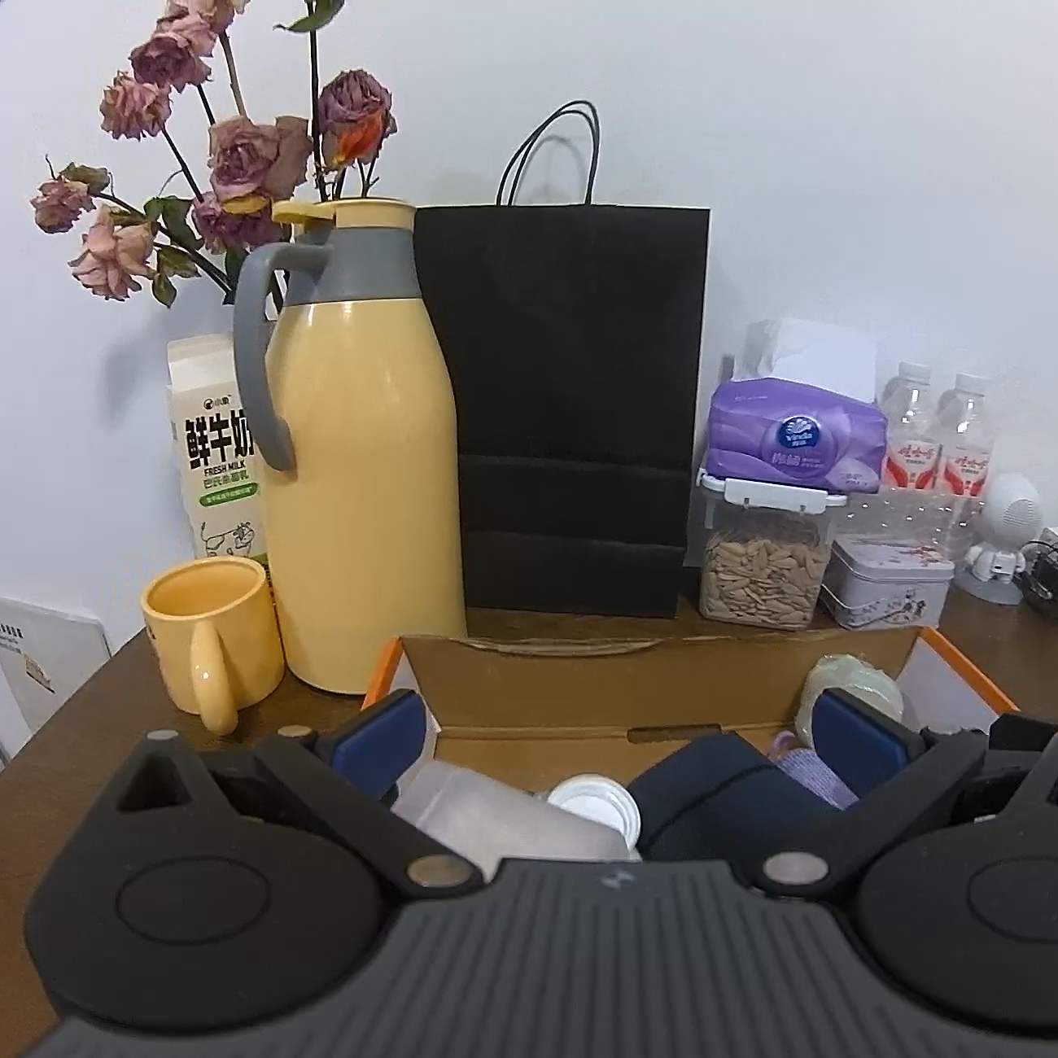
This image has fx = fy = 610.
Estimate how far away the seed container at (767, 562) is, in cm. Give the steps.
Actual span ≈ 10.0 cm
Opposite edges: (706, 545), (827, 564)
Apparent span = √((827 − 706)² + (564 − 545)²) = 122 px
Depth = focal length × actual span / apparent span = 610 × 10.0 / 122 = 50.0 cm
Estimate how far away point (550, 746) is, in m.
0.342
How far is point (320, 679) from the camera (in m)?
0.364
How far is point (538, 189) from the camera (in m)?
0.484
